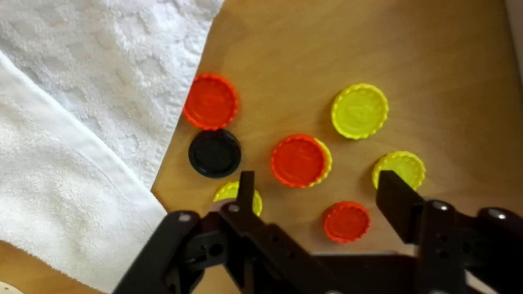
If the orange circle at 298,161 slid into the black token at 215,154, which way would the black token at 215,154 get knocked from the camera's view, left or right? Left.
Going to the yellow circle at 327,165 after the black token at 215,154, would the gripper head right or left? Right.
